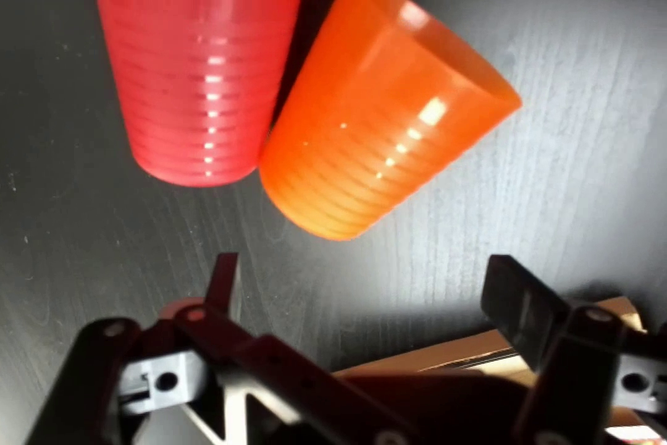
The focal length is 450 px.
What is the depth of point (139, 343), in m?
0.108
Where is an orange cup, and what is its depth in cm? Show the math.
Location: (370, 129)
Edges: (312, 47), (424, 184)
Size in the image = sqrt((424 - 312)^2 + (184 - 47)^2) = 177 px
Actual size ≈ 6.4 cm
Distance = focal length * actual size / size in the image = 450 * 6.4 / 177 = 16.3 cm
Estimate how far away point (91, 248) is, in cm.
28.1
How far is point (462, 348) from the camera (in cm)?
26.1
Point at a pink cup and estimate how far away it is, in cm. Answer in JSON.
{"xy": [201, 92], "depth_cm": 15.9}
